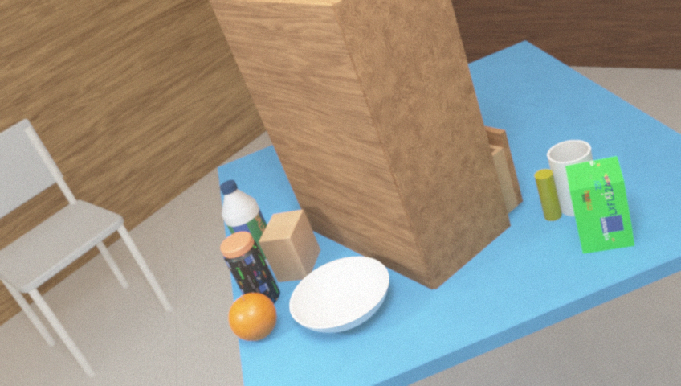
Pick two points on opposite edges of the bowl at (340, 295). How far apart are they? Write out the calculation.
Actual size ≈ 16.4 cm
Edges: (295, 318), (387, 272)
Apparent size = √((387 - 295)² + (318 - 272)²) = 103 px
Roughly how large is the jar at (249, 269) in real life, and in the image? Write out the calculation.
Actual size ≈ 11.3 cm
Edges: (232, 234), (261, 294)
Apparent size = √((261 - 232)² + (294 - 234)²) = 67 px
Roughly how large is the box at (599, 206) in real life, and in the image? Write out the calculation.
Actual size ≈ 13.5 cm
Edges: (592, 161), (607, 249)
Apparent size = √((607 - 592)² + (249 - 161)²) = 89 px
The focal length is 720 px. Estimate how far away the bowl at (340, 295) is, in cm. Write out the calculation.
Depth = focal length · actual size / apparent size = 720 · 16.4 / 103 = 114.6 cm
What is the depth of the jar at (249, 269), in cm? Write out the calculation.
Depth = focal length · actual size / apparent size = 720 · 11.3 / 67 = 121.4 cm
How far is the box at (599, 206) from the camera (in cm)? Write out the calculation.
Depth = focal length · actual size / apparent size = 720 · 13.5 / 89 = 109.2 cm
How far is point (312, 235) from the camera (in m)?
1.315
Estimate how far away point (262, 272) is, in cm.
121.1
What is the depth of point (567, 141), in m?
1.167
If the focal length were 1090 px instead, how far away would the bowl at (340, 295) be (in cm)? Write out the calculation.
Depth = focal length · actual size / apparent size = 1090 · 16.4 / 103 = 173.6 cm
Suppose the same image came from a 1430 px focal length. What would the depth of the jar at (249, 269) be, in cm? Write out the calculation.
Depth = focal length · actual size / apparent size = 1430 · 11.3 / 67 = 241.2 cm
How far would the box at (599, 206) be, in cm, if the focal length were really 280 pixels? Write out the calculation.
Depth = focal length · actual size / apparent size = 280 · 13.5 / 89 = 42.5 cm
